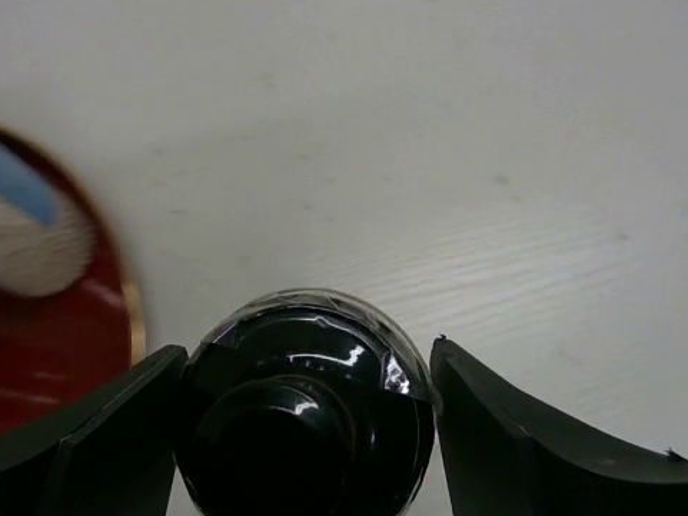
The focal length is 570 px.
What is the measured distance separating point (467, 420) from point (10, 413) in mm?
270

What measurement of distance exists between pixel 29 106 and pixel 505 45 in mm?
287

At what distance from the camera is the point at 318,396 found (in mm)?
104

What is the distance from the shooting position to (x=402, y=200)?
0.30 m

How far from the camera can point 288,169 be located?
1.036ft

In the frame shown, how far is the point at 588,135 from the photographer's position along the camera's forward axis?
308mm

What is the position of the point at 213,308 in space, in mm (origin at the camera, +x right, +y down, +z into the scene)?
(-69, 27, 296)

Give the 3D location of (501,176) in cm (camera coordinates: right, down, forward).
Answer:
(8.4, -4.3, 30.5)

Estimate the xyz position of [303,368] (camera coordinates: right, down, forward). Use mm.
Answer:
(-8, 23, 115)

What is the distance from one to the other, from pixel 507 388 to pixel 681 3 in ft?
1.05

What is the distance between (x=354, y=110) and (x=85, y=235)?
16.2cm

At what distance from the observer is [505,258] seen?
292mm

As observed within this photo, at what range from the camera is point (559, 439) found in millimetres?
81

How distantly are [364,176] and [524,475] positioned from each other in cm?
24.7

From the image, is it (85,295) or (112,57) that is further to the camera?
(112,57)

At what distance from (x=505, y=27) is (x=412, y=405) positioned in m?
0.28

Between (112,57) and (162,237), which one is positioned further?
(112,57)

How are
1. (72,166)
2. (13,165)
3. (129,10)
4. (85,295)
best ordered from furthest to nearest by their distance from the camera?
(129,10) → (72,166) → (85,295) → (13,165)

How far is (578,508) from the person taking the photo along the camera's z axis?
60 mm

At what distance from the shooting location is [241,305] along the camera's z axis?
295mm

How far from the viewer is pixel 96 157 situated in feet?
1.07

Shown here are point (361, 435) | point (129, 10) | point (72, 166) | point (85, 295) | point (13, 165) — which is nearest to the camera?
point (361, 435)
